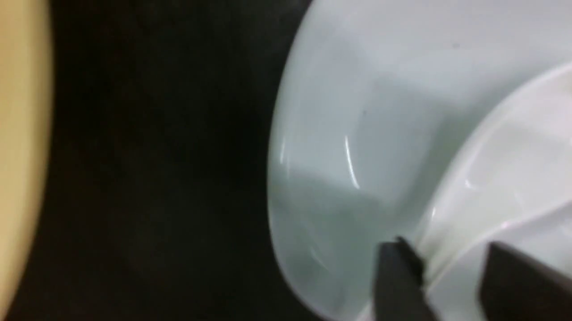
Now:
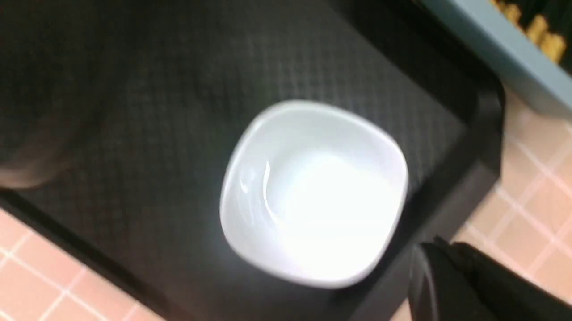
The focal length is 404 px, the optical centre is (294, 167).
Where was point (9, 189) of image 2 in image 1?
out of view
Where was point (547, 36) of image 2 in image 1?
out of view
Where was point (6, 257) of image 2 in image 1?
out of view
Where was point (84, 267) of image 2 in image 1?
out of view
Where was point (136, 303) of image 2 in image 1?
out of view
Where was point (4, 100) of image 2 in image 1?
out of view
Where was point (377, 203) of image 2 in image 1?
out of view
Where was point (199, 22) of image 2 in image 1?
out of view
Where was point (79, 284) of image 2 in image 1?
out of view
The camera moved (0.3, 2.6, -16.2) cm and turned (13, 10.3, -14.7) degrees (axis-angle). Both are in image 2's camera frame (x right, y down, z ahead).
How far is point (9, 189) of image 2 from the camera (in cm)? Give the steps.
In image 1: out of view, so can't triangulate
Depth by eye ≈ 29.2 cm
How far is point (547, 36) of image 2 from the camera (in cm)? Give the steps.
In image 1: out of view, so can't triangulate
Depth by eye ≈ 32.7 cm
